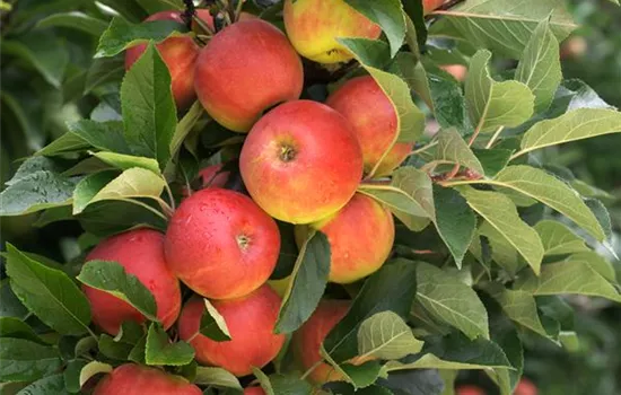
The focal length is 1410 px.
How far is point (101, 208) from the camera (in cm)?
90.3
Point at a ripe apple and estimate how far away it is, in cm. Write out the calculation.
Pixel: (302, 161)
Edge pixels: (269, 213), (333, 110)
Size in the image = sqrt((333 - 269)^2 + (213 - 110)^2) = 121 px
Physical size: about 7.3 cm
Distance = focal length * physical size / size in the image = 1410 * 7.3 / 121 = 85.1 cm
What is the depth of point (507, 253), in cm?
95.2
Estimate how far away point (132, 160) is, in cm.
83.0
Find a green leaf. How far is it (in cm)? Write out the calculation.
Pixel: (392, 91)
Edge pixels: (357, 38), (418, 138)
Size in the image = sqrt((418 - 357)^2 + (138 - 38)^2) = 117 px
Physical size: about 7.0 cm
Distance = focal length * physical size / size in the image = 1410 * 7.0 / 117 = 84.4 cm
